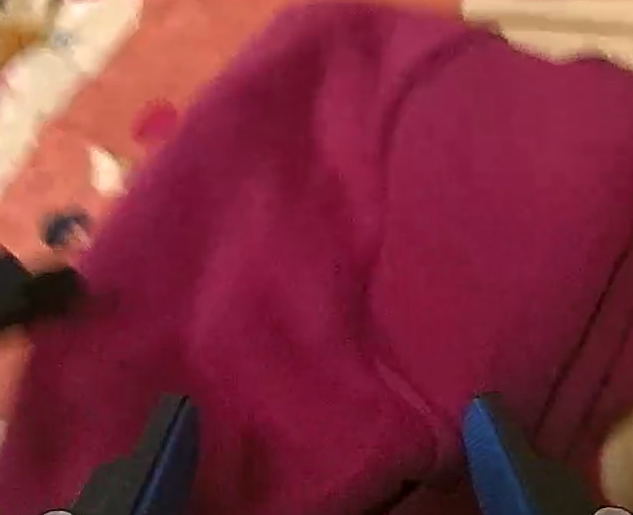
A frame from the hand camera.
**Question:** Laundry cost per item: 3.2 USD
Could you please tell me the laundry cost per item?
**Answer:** The laundry cost per item is 3.2 USD.

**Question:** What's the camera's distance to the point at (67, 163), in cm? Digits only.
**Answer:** 35.3

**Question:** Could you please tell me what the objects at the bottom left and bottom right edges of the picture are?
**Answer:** The gripper's fingers

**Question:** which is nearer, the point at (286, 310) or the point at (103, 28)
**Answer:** point at (286, 310)

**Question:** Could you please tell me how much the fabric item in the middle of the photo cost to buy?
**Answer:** I'm sorry, but the photo doesn't show what it cost, so I can't tell.

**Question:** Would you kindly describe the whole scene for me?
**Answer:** A large piece of soft, maroon or magenta fabric fills most of the view, lying over an orange-red surface with some patterned or pale areas. Two blue and dark gripper fingers reach in from the bottom, and a blurry black object is at the left edge. The image is somewhat blurred.

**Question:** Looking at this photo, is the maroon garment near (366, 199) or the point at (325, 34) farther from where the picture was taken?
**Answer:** point at (325, 34)

